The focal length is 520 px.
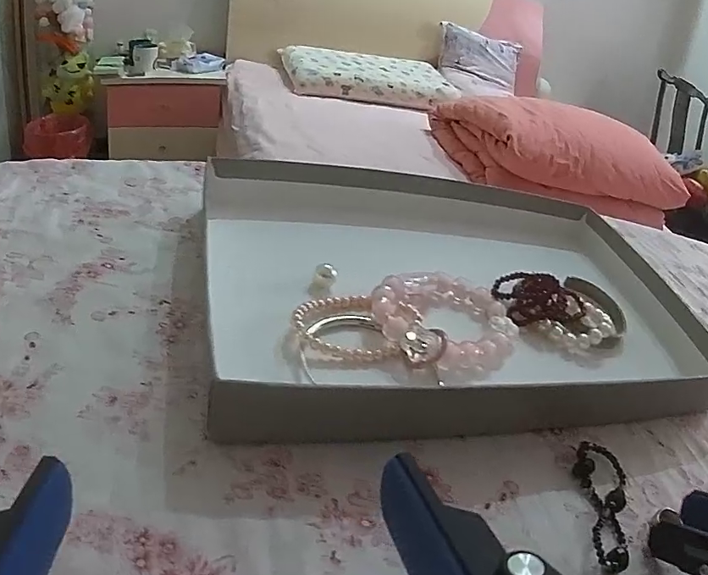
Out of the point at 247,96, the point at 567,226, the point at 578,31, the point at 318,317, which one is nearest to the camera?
the point at 318,317

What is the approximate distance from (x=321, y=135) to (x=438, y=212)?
3.657ft

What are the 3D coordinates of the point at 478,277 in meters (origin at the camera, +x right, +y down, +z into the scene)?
(0.084, -0.008, 0.341)

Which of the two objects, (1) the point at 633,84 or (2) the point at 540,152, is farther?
(1) the point at 633,84

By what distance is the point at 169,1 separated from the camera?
1.832m

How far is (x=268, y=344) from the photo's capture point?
0.792 feet

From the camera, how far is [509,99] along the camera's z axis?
1442 millimetres

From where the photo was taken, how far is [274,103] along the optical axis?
5.236 feet

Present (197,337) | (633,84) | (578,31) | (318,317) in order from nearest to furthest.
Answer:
1. (197,337)
2. (318,317)
3. (578,31)
4. (633,84)

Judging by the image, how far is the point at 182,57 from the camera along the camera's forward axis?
1850 mm

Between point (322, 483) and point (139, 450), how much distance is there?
0.233 feet

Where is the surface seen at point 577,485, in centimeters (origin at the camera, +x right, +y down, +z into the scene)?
(10.8, 8.6, 21.4)

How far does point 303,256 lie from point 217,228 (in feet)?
0.191

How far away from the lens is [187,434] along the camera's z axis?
0.624 feet

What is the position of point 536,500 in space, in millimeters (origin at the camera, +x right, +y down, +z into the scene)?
(83, 87, 202)

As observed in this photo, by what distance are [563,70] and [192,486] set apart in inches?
113.52

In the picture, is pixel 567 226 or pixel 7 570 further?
pixel 567 226

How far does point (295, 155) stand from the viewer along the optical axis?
1276 mm

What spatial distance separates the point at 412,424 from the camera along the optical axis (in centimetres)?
20.6

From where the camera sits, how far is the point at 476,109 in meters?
1.397

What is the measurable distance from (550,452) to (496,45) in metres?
2.329

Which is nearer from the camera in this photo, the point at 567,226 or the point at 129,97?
the point at 567,226

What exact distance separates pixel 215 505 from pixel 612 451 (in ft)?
0.650
